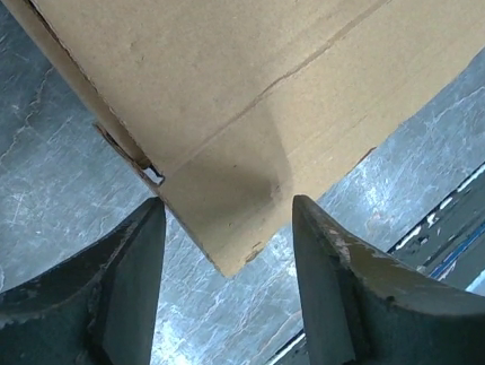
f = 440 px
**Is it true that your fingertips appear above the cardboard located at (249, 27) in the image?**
No.

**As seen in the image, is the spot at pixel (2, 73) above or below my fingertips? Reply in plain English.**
The spot at pixel (2, 73) appears above the fingertips in the image.

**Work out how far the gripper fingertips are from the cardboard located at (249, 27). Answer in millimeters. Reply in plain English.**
The cardboard located at (249, 27) is located 59 millimeters from the end effector's fingertips.

